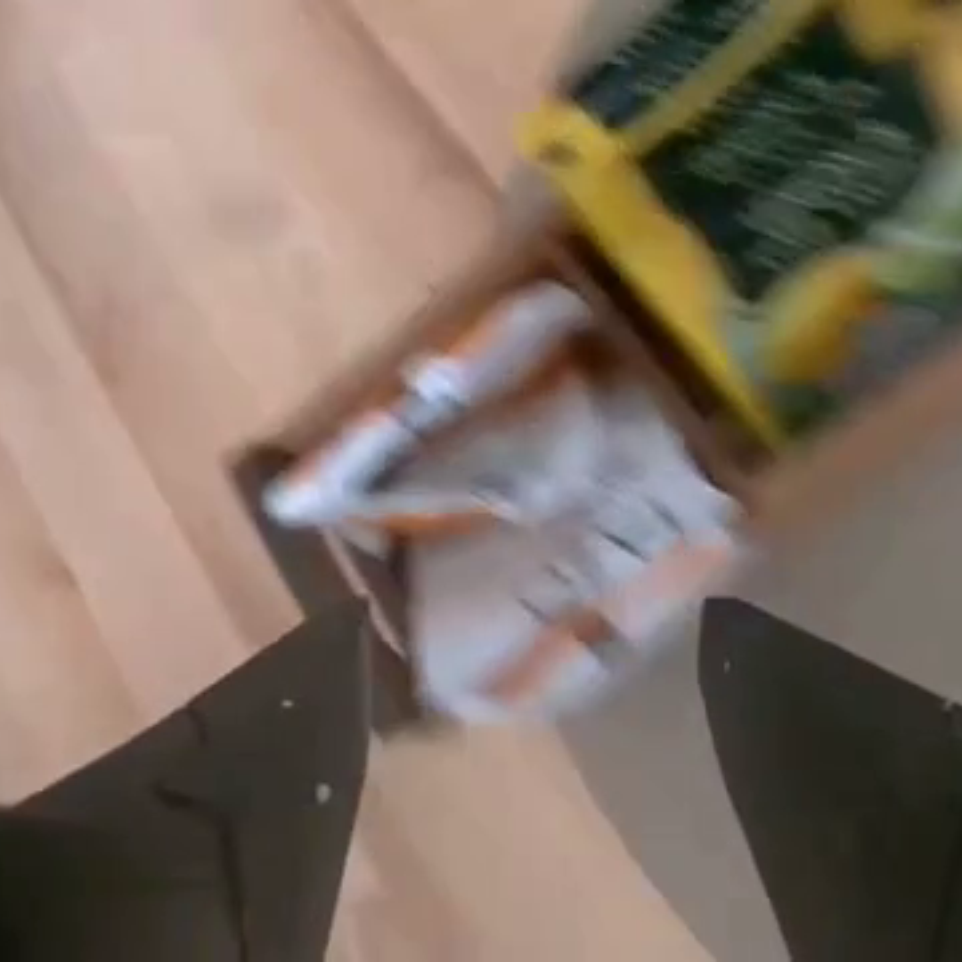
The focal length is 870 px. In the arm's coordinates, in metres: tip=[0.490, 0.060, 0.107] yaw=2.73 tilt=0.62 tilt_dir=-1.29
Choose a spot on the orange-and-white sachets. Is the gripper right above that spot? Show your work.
Orange-and-white sachets: at (525, 535)
Spot straight below the gripper: (632, 620)
Gap right in the image ≈ -0.019 m
Gap up in the image ≈ 0.014 m
Image right, in the arm's axes = (cos(yaw), sin(yaw)) = (cos(2.73), sin(2.73)) = (-0.916, 0.400)
Image up, in the arm's axes = (-sin(yaw), cos(yaw)) = (-0.400, -0.916)
Move = gap right * image right + gap up * image up = -0.019 * (-0.916, 0.400) + 0.014 * (-0.400, -0.916) = (0.012, -0.020) m
New position = tip + move = (0.490, 0.060) + (0.012, -0.020) = (0.502, 0.040) m
Length of the move = sqrt(0.012^2 + (-0.020)^2) = 0.023 m
Lined up (within 0.02 m)? 0.023 >= 0.02, so no
